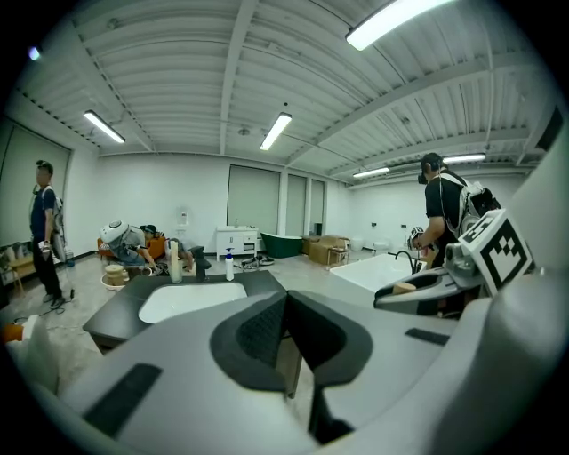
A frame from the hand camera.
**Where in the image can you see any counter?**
258,284

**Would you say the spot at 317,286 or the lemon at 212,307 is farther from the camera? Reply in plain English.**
I don't see the lemon anywhere in the frame.

